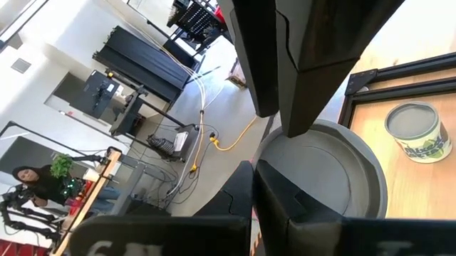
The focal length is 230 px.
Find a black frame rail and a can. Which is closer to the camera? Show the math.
Black frame rail: pixel (440, 86), depth ≈ 39.2 cm
Can: pixel (414, 125), depth ≈ 33.0 cm
Compare the depths: 33.0 < 39.2
Answer: can
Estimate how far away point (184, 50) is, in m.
4.445
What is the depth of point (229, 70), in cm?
299.9
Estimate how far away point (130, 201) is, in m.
2.477
